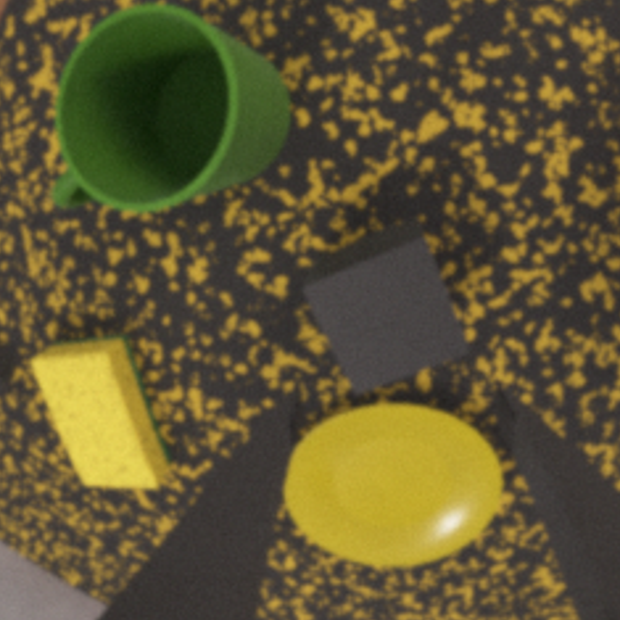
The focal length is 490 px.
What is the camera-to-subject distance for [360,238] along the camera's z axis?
0.854 ft

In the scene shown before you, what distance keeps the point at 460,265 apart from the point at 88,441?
0.867 feet

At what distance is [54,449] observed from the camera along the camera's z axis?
35.4 cm

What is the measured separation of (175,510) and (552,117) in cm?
37.3

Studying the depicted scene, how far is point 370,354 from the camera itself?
220 mm

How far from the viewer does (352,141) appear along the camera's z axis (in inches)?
9.58

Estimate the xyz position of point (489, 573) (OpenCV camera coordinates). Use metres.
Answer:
(0.138, 0.214, 0.334)

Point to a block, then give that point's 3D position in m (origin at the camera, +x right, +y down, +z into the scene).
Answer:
(383, 307), at (0.032, -0.001, 0.211)

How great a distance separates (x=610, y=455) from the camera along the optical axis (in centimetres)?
28.3

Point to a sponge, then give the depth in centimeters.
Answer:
(104, 412), 29.1 centimeters

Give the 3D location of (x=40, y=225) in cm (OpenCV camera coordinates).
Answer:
(-18.0, -5.4, 28.8)

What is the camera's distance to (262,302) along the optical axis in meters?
0.281

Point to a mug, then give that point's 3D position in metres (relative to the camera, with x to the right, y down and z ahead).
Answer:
(164, 112), at (-0.082, -0.108, 0.248)

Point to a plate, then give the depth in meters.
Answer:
[394, 484], 0.308 meters

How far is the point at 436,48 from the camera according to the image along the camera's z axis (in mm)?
220

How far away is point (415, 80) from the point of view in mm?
227
